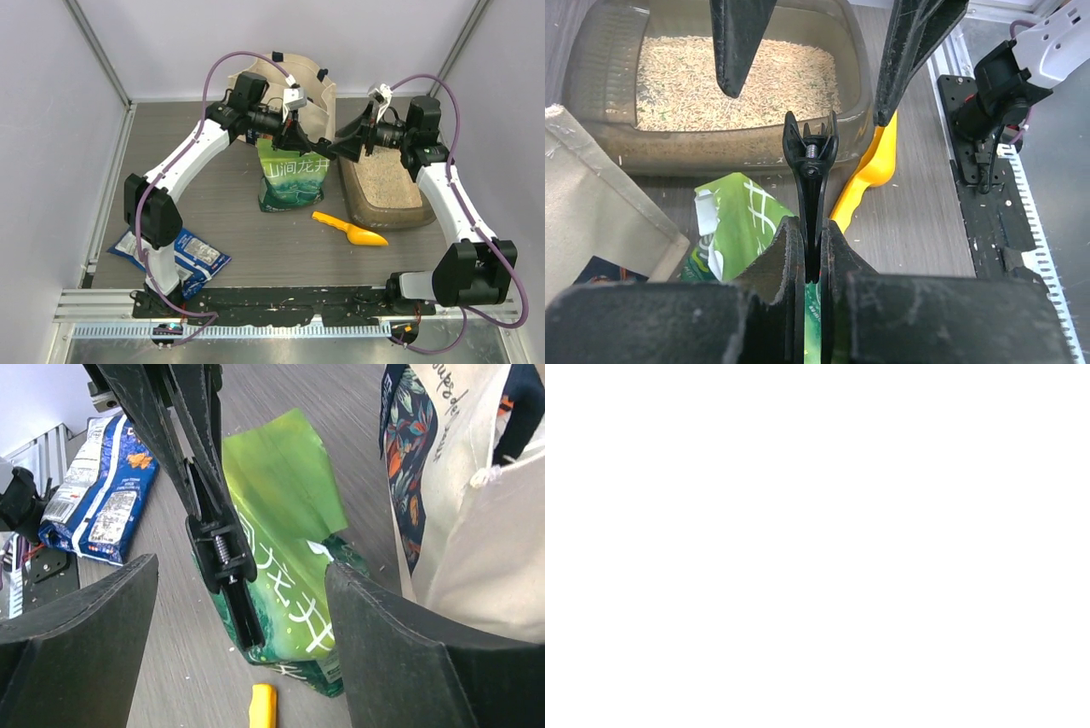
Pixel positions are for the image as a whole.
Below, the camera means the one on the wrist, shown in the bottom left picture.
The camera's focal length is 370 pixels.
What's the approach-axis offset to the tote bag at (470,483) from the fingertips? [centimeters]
3.4 cm
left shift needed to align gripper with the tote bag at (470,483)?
nope
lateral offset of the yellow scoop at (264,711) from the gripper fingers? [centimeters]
right: 2.0 cm
